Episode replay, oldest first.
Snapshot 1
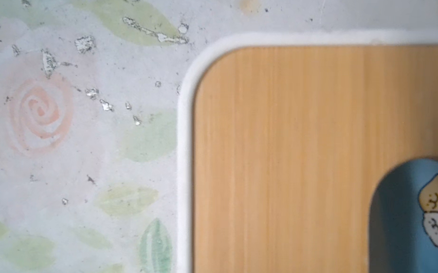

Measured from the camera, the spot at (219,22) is 0.205 m away.
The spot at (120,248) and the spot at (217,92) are 0.155 m apart.
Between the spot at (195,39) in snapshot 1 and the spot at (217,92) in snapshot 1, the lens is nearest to the spot at (217,92) in snapshot 1.
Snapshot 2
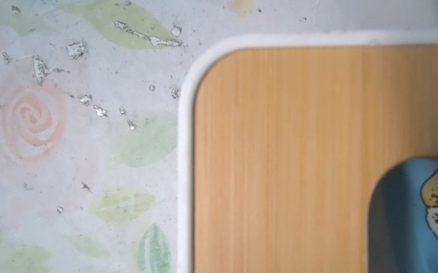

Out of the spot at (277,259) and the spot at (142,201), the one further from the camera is the spot at (142,201).
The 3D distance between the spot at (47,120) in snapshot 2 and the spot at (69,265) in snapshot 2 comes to 0.083 m.
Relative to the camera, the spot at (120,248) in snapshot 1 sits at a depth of 0.199 m.
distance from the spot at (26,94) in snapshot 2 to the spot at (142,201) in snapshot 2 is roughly 0.093 m
